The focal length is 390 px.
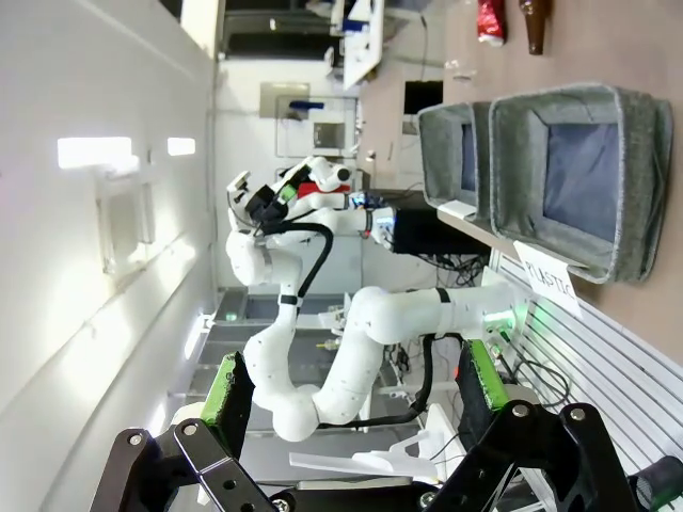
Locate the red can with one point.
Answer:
[492,20]

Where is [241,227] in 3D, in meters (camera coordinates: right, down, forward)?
(-0.240, -0.086, 0.909)

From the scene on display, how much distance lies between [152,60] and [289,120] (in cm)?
275.9

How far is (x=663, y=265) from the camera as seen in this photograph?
0.343 meters

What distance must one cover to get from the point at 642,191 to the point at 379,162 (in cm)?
203.4

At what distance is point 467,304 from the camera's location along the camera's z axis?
92.2 centimetres

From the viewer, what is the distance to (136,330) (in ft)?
9.721

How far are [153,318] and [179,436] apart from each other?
3.715 metres

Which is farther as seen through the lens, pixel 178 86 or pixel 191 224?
pixel 191 224

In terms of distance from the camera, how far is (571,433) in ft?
0.293

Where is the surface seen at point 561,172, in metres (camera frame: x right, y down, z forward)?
(0.340, -0.142, 0.525)

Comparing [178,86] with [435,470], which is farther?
[178,86]

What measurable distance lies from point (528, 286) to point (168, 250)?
12.135ft

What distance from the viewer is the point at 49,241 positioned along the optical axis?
1.773 m

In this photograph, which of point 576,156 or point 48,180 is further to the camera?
point 48,180

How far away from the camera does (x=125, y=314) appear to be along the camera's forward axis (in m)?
2.776

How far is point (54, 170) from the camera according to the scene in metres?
1.776

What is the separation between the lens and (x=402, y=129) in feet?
6.995
